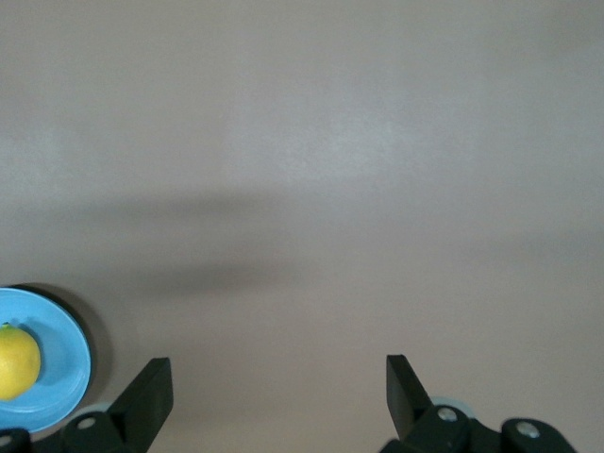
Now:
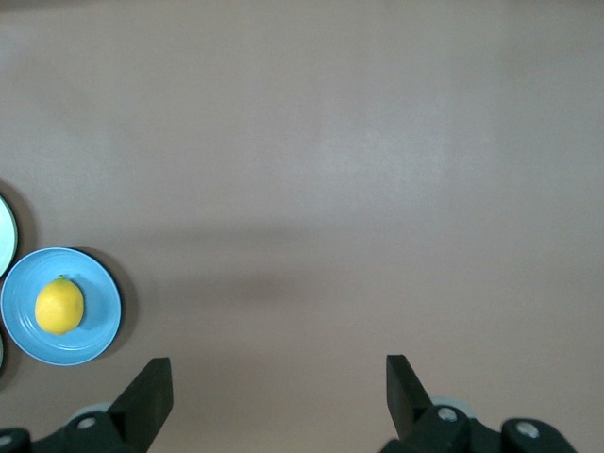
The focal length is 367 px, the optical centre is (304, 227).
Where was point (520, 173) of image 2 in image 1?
[560, 163]
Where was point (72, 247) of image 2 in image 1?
[18, 286]
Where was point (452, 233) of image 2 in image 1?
[484, 237]
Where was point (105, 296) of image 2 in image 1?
[67, 342]
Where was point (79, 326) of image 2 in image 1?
[37, 382]
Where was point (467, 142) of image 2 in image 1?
[501, 129]
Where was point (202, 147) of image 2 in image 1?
[179, 148]
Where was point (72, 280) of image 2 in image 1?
[22, 327]
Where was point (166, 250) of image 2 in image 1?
[142, 279]
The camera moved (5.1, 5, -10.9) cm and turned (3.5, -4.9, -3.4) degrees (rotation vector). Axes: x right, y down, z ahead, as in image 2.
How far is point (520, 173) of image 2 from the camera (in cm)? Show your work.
In image 1: (560, 163)
Lens distortion: small
Corrected for the turn = (560, 163) rotated by (-3.5, 4.9, 3.4) degrees = (610, 199)
Shift in x = 610 - 520 = 90 px
Pixels from centre = 610 - 304 = 306 px
Depth = (focal length * move right - pixels from centre * move ahead) / shift = (367 * 5.1 - 306 * (-10.9)) / 90 = (1871.7 - (-3335.4)) / 90 = 5207.1 / 90 = 57.9 cm
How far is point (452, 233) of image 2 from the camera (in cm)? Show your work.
In image 1: (484, 237)
Lens distortion: small
Corrected for the turn = (484, 237) rotated by (-3.5, 4.9, 3.4) degrees = (524, 273)
Shift in x = 524 - 452 = 72 px
Pixels from centre = 524 - 304 = 220 px
Depth = (focal length * move right - pixels from centre * move ahead) / shift = (367 * 5.1 - 220 * (-10.9)) / 72 = (1871.7 - (-2398)) / 72 = 4269.7 / 72 = 59.3 cm
